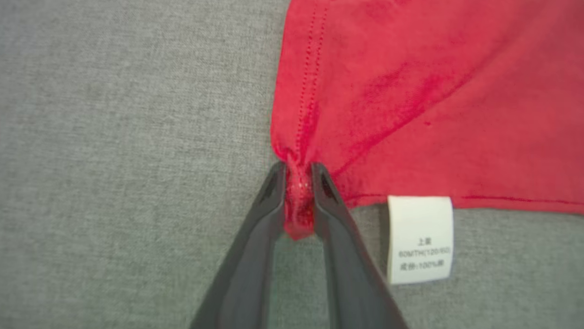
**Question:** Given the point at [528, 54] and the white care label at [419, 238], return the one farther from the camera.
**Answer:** point at [528, 54]

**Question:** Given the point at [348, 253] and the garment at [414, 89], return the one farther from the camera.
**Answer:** garment at [414, 89]

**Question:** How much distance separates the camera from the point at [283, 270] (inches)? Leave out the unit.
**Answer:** 3.6

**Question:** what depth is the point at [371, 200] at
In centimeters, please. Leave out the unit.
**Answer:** 9.7

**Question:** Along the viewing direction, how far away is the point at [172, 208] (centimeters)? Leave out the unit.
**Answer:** 9.4

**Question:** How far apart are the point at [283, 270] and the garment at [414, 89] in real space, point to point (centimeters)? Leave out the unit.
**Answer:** 10.2

